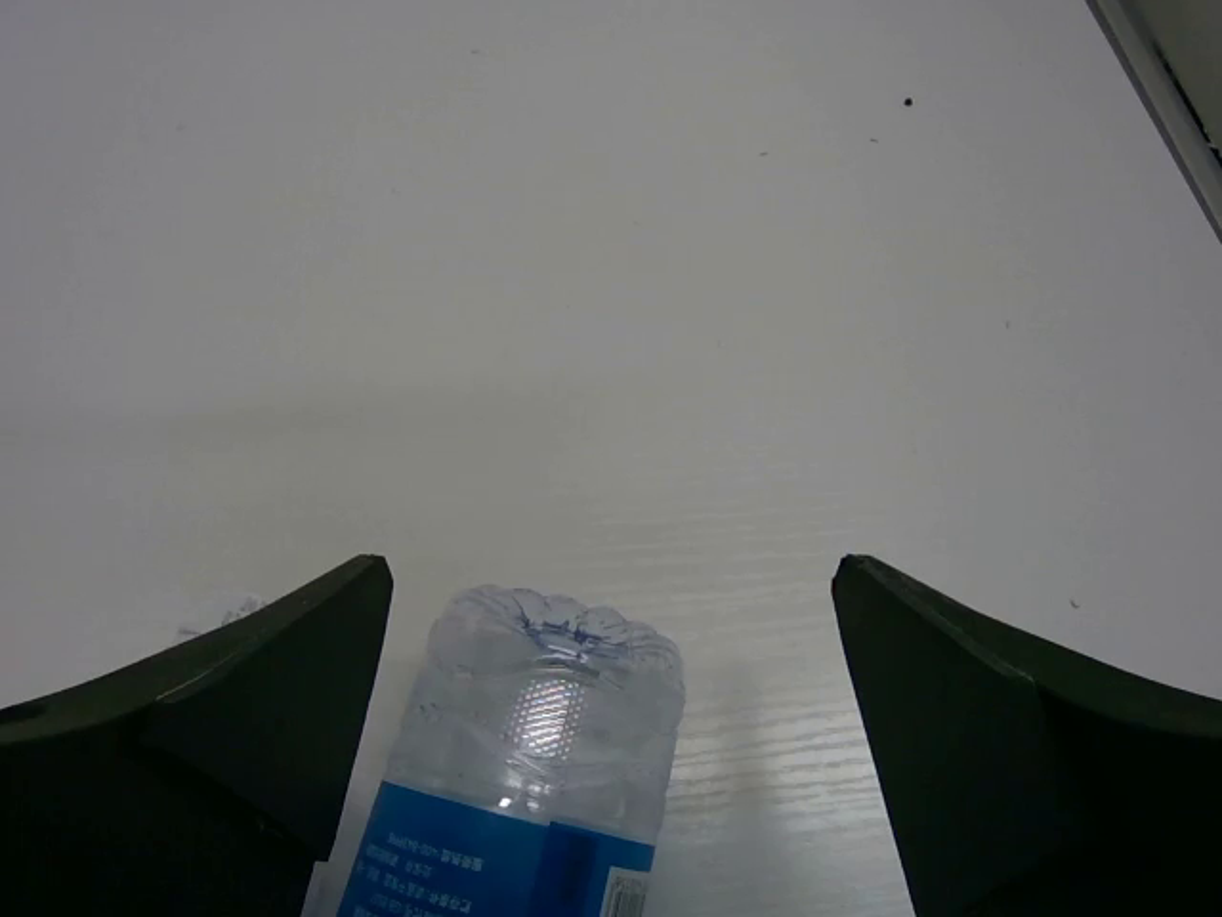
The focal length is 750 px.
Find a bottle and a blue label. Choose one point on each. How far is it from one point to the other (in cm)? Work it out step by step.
Bottle: at (520, 803), depth ≈ 14.3 cm
Blue label: at (434, 858), depth ≈ 13.7 cm
Difference in the image plane ≈ 1.7 cm
Depth difference = 14.3 - 13.7 = 0.6 cm
Straight-line distance = sqrt(difference in the image plane^2 + depth difference^2) = sqrt(1.7^2 + 0.6^2) = 1.8 cm
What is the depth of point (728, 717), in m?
0.205
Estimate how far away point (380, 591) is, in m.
0.145
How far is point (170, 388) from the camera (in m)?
0.247
